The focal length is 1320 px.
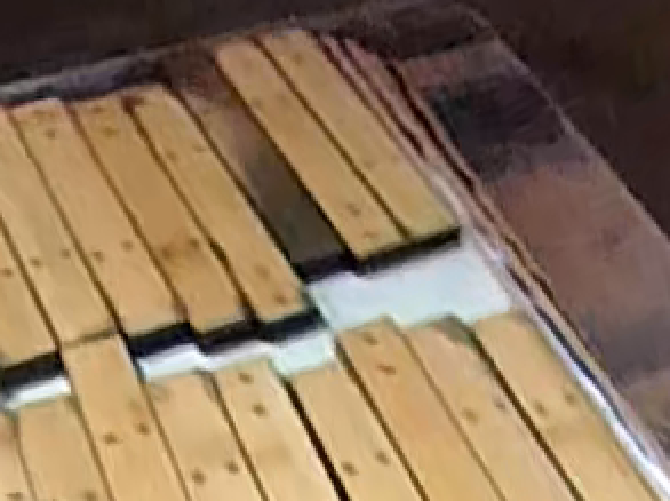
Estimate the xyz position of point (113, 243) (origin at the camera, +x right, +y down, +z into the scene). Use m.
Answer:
(-0.111, -0.003, 0.662)

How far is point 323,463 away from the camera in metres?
0.554

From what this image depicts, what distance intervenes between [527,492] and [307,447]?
94 mm

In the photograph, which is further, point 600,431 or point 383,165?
point 383,165

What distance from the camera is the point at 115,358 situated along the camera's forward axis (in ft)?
1.953

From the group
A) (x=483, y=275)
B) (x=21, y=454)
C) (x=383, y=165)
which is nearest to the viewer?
(x=21, y=454)

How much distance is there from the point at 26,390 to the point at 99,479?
0.213 feet

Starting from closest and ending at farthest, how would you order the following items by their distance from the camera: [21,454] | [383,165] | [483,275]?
[21,454] < [483,275] < [383,165]

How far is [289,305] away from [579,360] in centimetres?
13.6

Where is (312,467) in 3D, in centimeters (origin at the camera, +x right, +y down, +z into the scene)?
(-1.0, 9.1, 55.2)

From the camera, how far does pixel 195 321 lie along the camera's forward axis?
0.626 metres

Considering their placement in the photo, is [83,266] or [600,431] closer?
[600,431]

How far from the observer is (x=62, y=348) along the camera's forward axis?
60.1 centimetres

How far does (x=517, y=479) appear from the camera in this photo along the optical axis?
548 mm

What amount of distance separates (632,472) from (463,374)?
8.5 centimetres

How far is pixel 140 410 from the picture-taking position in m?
0.569

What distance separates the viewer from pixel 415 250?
2.156ft

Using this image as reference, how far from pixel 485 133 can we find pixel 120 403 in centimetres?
45.8

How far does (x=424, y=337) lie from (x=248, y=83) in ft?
0.808

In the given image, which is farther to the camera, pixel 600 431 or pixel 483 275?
pixel 483 275

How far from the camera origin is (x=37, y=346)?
609 millimetres

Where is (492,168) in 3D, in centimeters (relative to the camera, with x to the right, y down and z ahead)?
(10.5, -5.4, 90.1)

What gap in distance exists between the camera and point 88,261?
2.135 feet
